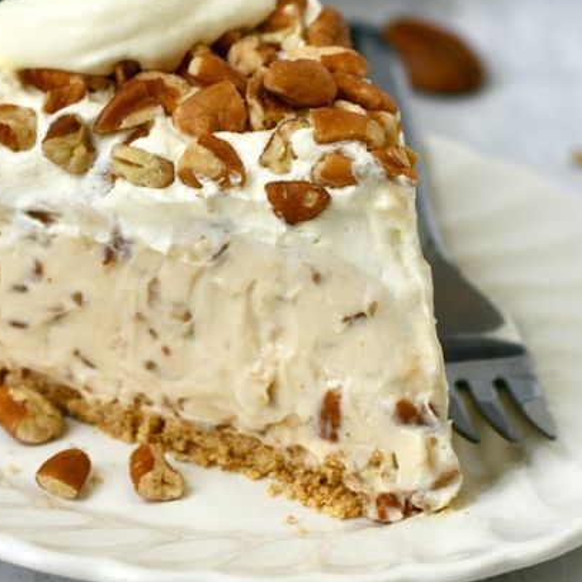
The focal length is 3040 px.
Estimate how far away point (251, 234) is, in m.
0.50
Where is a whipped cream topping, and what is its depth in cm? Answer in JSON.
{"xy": [134, 7], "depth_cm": 52.0}
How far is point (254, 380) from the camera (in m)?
0.51
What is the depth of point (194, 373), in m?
0.51
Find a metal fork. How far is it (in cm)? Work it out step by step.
Pixel: (461, 301)
Opposite edges: (364, 24), (515, 441)
Size in pixels = sqrt((515 - 364)^2 + (441 - 24)^2) = 443 px
Actual size ≈ 7.6 cm
Depth = focal length * actual size / size in pixels = 3040 * 7.6 / 443 = 52.2 cm
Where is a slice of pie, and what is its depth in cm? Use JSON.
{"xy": [160, 218], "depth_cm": 50.1}
